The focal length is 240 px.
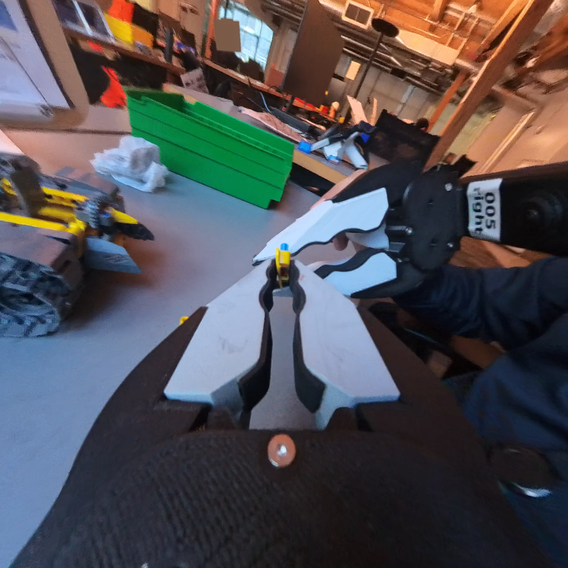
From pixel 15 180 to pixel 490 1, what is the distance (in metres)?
6.901

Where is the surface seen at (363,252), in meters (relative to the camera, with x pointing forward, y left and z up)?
(0.178, -0.060, 0.023)

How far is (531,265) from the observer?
1.004 ft

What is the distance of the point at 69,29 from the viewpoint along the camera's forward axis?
1224mm

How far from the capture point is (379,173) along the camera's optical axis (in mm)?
160

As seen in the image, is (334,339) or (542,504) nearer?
(334,339)

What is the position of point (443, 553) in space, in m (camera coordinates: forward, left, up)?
(0.038, -0.025, -0.043)

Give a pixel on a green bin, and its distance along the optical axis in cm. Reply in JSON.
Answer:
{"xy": [209, 153], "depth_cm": 42.7}

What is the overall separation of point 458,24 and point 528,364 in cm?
714.2

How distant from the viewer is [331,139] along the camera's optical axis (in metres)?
0.674

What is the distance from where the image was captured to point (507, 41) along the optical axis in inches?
99.63

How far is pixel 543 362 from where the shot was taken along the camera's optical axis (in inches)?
8.70

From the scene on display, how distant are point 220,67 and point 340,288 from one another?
3651 mm

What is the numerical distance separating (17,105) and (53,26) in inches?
5.15

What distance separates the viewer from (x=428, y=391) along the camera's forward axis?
65 millimetres

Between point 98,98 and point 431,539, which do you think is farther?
point 98,98

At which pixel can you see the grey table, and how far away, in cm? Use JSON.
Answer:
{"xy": [92, 369], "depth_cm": 16.6}

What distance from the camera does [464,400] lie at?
23.3 centimetres

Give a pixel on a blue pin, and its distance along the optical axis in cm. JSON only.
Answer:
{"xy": [285, 247], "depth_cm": 13.4}

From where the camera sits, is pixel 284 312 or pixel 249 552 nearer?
pixel 249 552
